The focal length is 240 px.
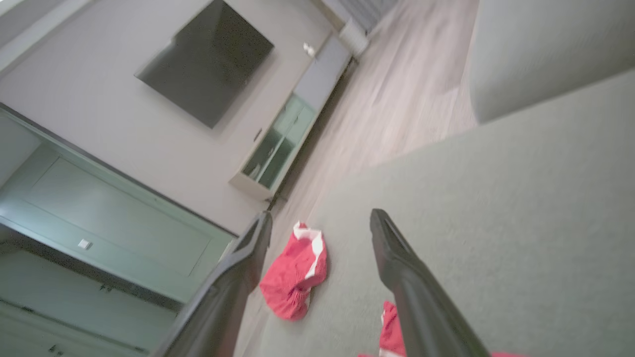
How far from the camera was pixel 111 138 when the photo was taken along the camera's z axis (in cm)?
188.6

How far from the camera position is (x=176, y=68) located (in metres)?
2.13

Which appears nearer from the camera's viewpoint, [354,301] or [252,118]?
[354,301]

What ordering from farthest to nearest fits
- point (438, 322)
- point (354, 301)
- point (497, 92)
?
point (497, 92), point (354, 301), point (438, 322)

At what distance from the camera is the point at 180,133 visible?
7.048 feet

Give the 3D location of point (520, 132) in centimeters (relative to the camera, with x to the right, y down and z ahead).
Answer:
(25.6, -8.3, 30.0)

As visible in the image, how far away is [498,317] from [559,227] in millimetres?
94

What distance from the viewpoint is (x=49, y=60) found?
67.65 inches

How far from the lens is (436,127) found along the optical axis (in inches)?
42.08

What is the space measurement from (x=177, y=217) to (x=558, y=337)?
8.211 feet

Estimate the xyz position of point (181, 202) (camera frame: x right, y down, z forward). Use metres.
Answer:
(-1.173, 0.038, 2.093)

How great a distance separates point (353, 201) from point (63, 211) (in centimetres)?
239.0

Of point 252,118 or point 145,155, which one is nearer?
point 145,155

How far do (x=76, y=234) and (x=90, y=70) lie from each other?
51.23 inches

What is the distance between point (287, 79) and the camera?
2.80 meters

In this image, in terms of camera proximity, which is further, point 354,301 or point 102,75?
point 102,75

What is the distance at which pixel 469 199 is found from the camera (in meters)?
0.30

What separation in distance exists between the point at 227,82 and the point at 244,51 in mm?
422

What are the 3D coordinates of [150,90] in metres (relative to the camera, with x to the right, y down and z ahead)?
(-1.437, -0.928, 2.063)

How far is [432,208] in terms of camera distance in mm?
336

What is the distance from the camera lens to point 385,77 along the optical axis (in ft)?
6.40

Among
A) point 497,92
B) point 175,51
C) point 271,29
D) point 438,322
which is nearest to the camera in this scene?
point 438,322

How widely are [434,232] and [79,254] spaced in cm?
253.2
